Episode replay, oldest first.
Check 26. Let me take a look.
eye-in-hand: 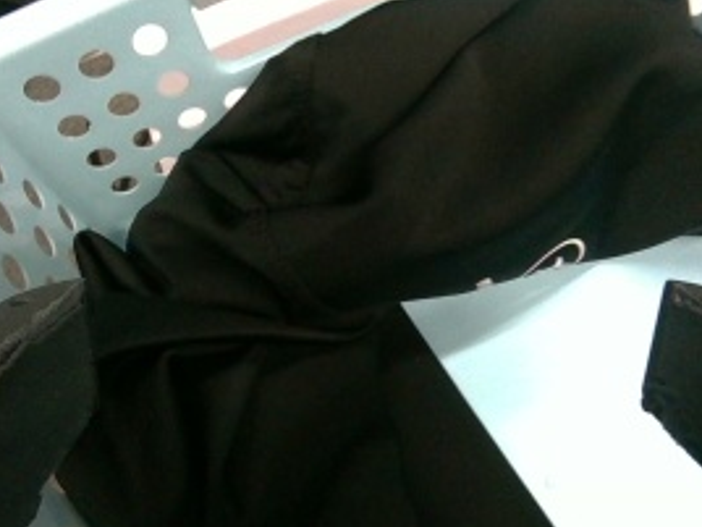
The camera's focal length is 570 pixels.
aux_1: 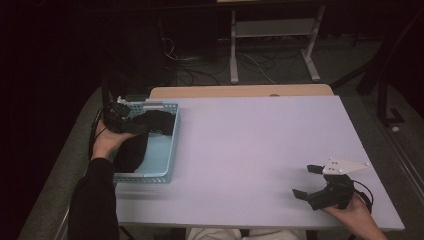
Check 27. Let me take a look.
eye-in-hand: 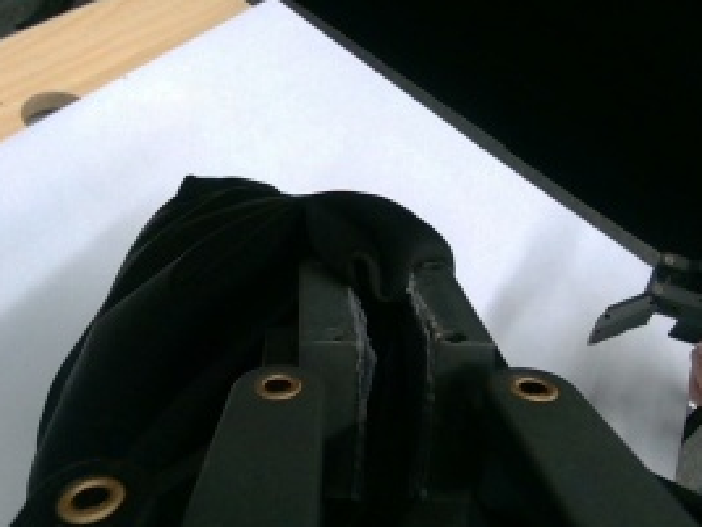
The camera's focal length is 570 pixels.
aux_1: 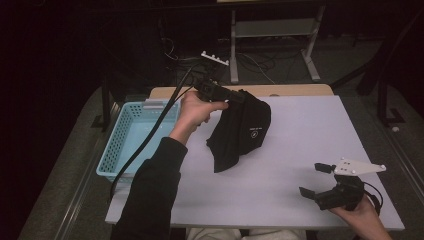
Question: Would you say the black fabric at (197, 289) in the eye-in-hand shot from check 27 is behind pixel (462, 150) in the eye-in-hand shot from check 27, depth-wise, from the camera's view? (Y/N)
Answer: N

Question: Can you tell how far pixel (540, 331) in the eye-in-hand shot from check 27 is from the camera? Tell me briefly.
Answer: Depth: 440 millimeters.

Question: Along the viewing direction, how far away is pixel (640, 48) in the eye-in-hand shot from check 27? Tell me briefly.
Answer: 1128 millimeters or so.

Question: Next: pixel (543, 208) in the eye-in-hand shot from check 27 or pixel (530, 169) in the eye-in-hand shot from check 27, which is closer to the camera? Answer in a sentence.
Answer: It's pixel (543, 208) in the eye-in-hand shot from check 27.

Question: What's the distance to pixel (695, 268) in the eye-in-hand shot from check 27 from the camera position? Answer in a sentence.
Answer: That's 342 millimeters.

